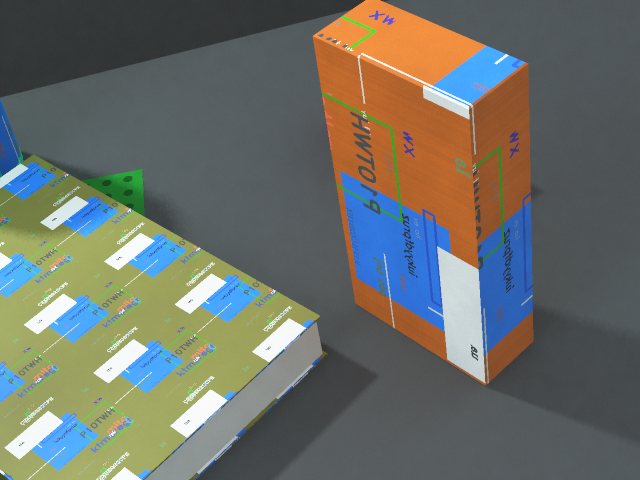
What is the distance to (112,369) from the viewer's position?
1.955ft

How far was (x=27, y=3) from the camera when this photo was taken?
111.7cm

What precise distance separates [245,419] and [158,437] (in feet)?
0.161

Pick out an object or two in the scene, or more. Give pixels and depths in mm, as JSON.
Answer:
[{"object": "box", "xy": [432, 182], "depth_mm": 528}]

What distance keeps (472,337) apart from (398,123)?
0.382ft

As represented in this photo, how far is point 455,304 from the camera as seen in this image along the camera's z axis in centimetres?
57.2

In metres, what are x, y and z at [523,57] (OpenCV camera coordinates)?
(0.129, -0.116, 0.784)

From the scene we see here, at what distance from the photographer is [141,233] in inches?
26.17

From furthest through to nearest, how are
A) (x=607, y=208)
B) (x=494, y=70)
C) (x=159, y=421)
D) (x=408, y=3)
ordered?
(x=408, y=3)
(x=607, y=208)
(x=159, y=421)
(x=494, y=70)

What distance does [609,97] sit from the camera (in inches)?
29.26

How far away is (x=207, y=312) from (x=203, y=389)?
50mm

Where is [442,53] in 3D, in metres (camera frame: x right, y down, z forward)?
(0.050, -0.077, 0.509)

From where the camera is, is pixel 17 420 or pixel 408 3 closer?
pixel 17 420

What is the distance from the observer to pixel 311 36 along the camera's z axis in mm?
832

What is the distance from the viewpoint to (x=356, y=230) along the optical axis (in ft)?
1.970

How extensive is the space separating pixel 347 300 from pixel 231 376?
9.3cm

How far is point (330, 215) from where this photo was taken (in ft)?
2.294

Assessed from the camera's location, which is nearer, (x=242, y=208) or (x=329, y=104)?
(x=329, y=104)
